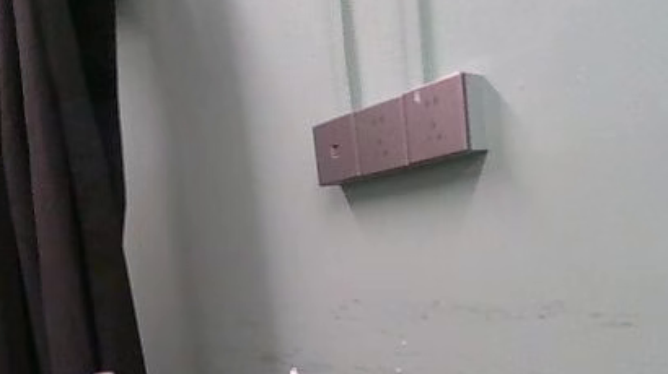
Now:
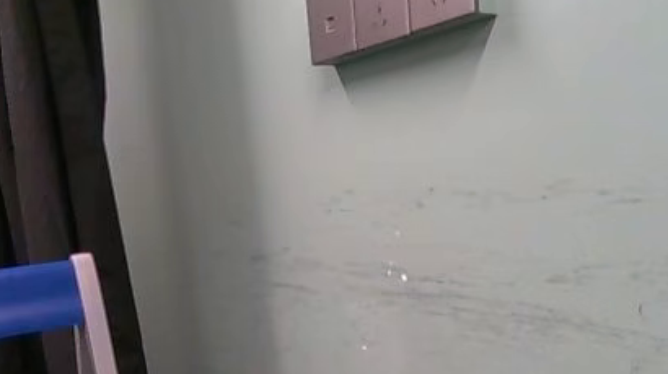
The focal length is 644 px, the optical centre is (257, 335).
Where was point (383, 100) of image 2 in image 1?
[386, 219]
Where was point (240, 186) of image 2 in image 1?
[253, 289]
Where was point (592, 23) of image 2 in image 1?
[575, 163]
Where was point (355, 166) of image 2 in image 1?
[362, 278]
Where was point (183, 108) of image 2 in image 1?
[198, 214]
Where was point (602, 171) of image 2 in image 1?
[593, 296]
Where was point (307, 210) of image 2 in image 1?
[317, 316]
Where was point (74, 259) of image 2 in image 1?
out of view
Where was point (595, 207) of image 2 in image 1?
[589, 328]
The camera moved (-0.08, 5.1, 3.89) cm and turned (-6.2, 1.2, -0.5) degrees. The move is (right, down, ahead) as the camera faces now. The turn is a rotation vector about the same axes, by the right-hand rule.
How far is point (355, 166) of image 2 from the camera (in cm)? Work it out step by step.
In image 1: (362, 278)
Lens distortion: small
Without the rotation = (362, 278) rotated by (6.2, -1.2, 0.5) degrees = (351, 208)
Parallax in y = 208 − 166 = 42 px
Pixels from centre = 208 − 335 = -127 px
Depth = (focal length × move down − pixels from centre × move ahead) ÷ parallax = (644 × 5.1 − (-127) × 3.89) ÷ 42 = (3284.4 − (-494.03)) ÷ 42 = 3778.43 ÷ 42 = 90.0 cm
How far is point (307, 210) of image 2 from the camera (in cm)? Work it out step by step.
In image 1: (317, 316)
Lens distortion: small
Without the rotation = (317, 316) rotated by (6.2, -1.2, 0.5) degrees = (304, 246)
Parallax in y = 246 − 210 = 36 px
Pixels from centre = 246 − 335 = -89 px
Depth = (focal length × move down − pixels from centre × move ahead) ÷ parallax = (644 × 5.1 − (-89) × 3.89) ÷ 36 = (3284.4 − (-346.21)) ÷ 36 = 3630.61 ÷ 36 = 100.9 cm
